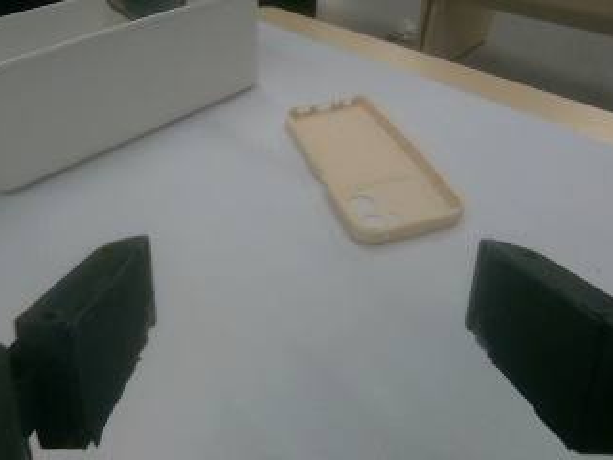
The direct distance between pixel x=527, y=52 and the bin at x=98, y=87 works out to 227.5 centimeters.
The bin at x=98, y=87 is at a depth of 30.5 centimeters.
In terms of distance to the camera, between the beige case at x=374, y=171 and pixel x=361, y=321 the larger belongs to the beige case at x=374, y=171.
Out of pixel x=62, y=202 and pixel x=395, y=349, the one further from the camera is pixel x=62, y=202.
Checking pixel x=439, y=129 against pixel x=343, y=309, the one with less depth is pixel x=343, y=309.
